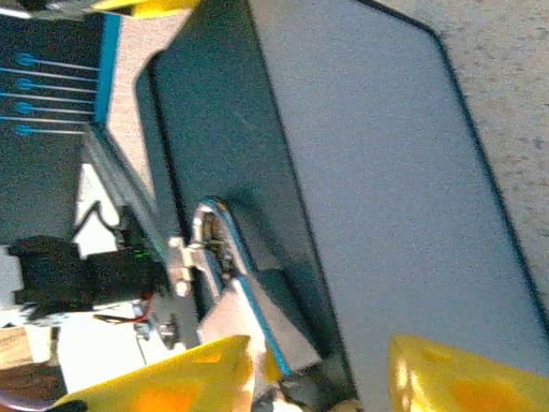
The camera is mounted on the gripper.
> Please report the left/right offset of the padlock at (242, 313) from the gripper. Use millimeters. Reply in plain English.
Relative to the jaws, the side-to-side position of the padlock at (242, 313) is 20 mm left.
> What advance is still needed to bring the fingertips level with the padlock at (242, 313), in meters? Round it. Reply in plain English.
In the gripper's forward direction, the gap from the tips to the padlock at (242, 313) measures 0.02 m.
